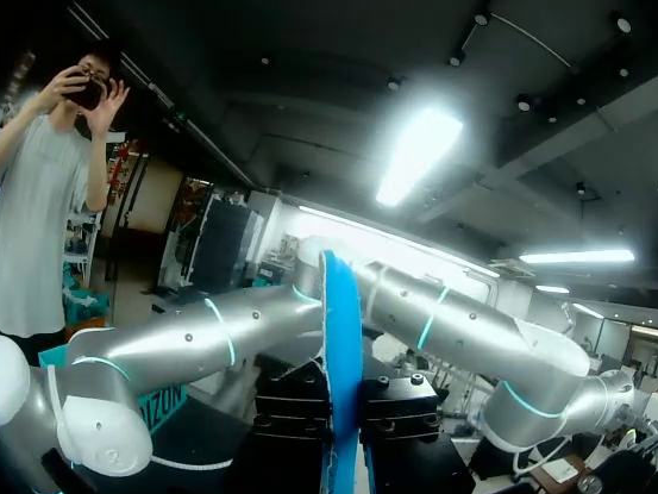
Q: nearer the camera? the surface at 257,177 or the surface at 487,85
a) the surface at 257,177
b) the surface at 487,85
A: b
Q: Depth reading at the surface at 270,229?
a) 729 centimeters
b) 490 centimeters
A: b
Q: Check whether the surface at 478,70 lies at a greater depth than the surface at 281,216.
a) Yes
b) No
A: b
Q: depth from camera for the surface at 512,145
a) 176 centimeters
b) 94 centimeters
A: a
Q: Not the pixel distance, the real one: how far is the surface at 512,145 from the surface at 257,177?
a) 92 centimeters
b) 899 centimeters
c) 197 centimeters
d) 421 centimeters
A: d
Q: Say the depth of the surface at 374,58.
a) 174 centimeters
b) 81 centimeters
A: a
Q: Estimate, in the real 3D scene, the distance from the surface at 281,216 to the surface at 487,85.
a) 426 centimeters
b) 710 centimeters
A: a
